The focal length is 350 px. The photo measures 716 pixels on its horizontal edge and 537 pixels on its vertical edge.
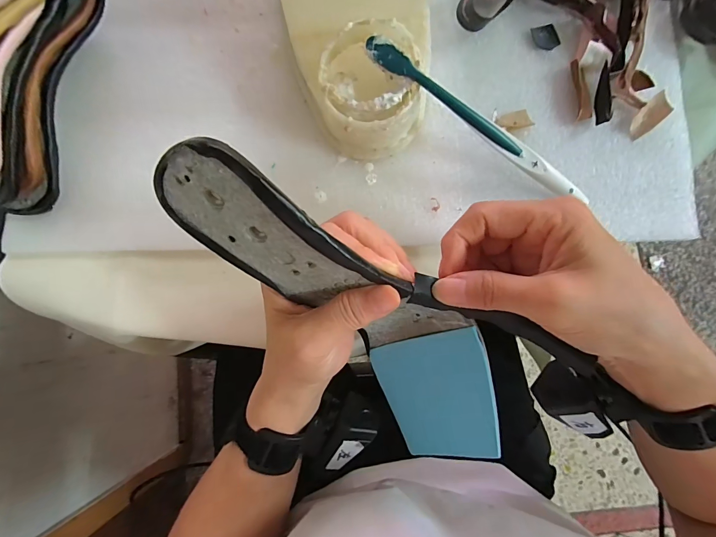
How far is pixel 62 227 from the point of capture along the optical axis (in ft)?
0.870

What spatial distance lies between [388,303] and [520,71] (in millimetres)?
231

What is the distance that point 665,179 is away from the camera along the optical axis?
0.261 metres

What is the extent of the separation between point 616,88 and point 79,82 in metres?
0.397

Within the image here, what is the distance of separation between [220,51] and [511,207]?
261 millimetres

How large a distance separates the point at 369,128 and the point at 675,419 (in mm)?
248

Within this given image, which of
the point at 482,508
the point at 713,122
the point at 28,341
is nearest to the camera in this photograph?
the point at 482,508

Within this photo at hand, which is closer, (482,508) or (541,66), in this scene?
(482,508)

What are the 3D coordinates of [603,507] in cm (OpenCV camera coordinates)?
(60.0, 58.5, 86.3)

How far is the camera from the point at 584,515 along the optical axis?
0.875m

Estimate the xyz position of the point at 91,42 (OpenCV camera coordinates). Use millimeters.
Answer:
(-205, -174, 271)

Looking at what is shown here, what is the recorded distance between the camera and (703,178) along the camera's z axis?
38.30 inches

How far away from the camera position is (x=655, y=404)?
7.75 inches

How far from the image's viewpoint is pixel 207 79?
0.923 feet

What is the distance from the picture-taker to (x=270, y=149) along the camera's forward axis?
0.896 ft

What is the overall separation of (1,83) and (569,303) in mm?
358

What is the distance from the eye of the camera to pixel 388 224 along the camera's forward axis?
0.263 m

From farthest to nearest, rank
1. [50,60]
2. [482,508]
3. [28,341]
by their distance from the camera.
[28,341] → [50,60] → [482,508]

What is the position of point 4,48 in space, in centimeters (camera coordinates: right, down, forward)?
(-23.0, -14.3, 22.9)

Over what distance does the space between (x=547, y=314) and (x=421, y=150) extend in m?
0.163

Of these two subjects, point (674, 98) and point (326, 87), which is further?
point (674, 98)

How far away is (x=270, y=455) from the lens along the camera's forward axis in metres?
0.231

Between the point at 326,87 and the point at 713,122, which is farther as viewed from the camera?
the point at 713,122
